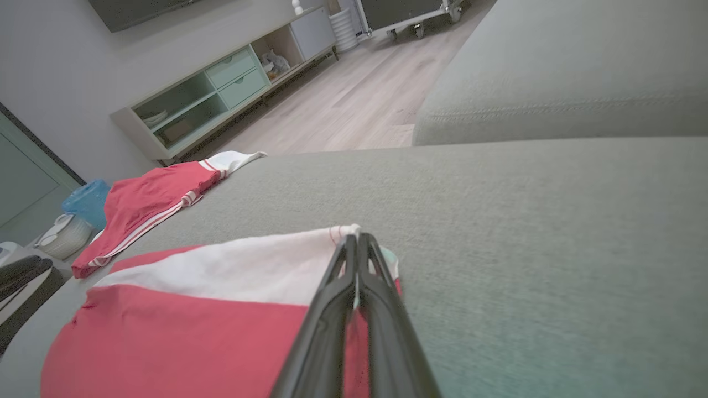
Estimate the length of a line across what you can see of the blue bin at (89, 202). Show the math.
True size ≈ 25.0 cm
Endpoints: (81, 218), (102, 180)
Size in pixels = sqrt((102 - 81)^2 + (218 - 180)^2) = 43 px
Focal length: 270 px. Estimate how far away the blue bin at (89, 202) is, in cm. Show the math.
Depth = focal length * true size / size in pixels = 270 * 25.0 / 43 = 157.0 cm
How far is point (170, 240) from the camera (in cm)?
34.9
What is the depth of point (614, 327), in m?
0.117
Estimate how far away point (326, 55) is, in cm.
304.8
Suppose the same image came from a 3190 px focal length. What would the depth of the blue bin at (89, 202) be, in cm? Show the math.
Depth = focal length * true size / size in pixels = 3190 * 25.0 / 43 = 1854.7 cm
